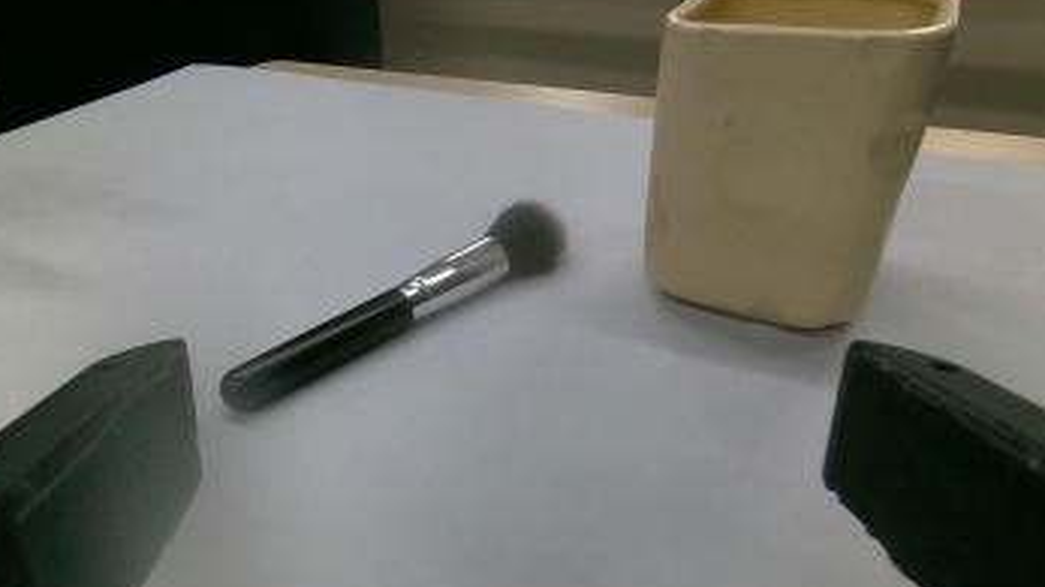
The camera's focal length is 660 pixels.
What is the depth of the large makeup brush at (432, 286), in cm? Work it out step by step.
Actual size ≈ 15.8 cm
Endpoints: (221, 392), (560, 223)
Size in the image = √((560 - 221)² + (392 - 223)²) = 379 px
Depth = focal length · actual size / size in the image = 660 · 15.8 / 379 = 27.5 cm
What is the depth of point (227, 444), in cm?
22.7
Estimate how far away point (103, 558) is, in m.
0.067
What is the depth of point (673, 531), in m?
0.182
